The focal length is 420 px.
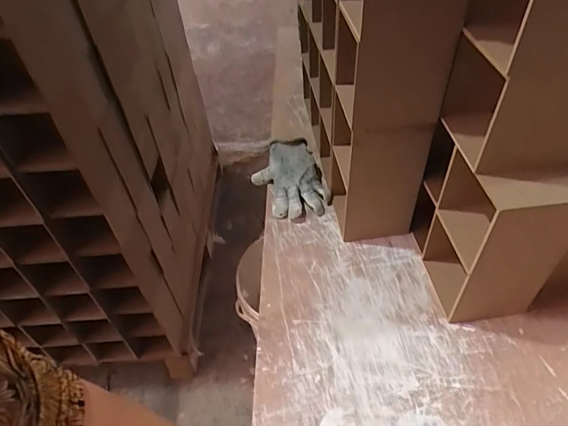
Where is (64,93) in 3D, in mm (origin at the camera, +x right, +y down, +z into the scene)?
(-454, -246, 888)

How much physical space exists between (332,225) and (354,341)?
0.217 metres

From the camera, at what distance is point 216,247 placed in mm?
1678

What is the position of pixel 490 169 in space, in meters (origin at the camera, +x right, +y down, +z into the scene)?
(0.221, -0.047, 0.447)

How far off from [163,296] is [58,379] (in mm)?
839

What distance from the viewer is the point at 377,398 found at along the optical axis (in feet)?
1.650

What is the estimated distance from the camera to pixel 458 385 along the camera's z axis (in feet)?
1.665

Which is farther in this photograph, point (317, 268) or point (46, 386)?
point (317, 268)

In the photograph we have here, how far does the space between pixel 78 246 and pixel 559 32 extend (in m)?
0.854

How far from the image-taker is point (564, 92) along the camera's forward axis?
0.386 m

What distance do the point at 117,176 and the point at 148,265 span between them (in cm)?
21.3

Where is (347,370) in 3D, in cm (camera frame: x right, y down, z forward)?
(8.0, 19.9, 53.2)

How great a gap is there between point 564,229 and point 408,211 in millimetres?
234

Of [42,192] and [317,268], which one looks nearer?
[317,268]

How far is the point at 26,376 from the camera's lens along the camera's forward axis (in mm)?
226

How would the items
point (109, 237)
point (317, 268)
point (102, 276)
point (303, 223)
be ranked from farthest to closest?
point (102, 276) → point (109, 237) → point (303, 223) → point (317, 268)

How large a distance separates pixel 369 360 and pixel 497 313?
188mm

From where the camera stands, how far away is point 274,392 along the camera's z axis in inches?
20.45

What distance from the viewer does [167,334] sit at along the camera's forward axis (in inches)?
44.38

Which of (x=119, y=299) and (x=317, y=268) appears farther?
(x=119, y=299)

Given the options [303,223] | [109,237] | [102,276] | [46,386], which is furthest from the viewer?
[102,276]

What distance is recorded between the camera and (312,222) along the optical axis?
2.363ft

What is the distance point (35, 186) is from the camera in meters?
0.745
